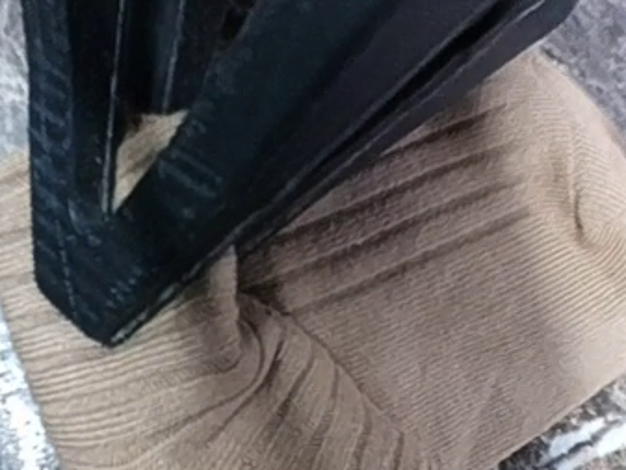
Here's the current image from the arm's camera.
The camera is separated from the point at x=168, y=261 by 2.7 inches.
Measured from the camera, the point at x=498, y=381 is 4.5 inches away.
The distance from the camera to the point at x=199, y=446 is 3.2 inches.
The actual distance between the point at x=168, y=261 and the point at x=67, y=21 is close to 1.2 inches.
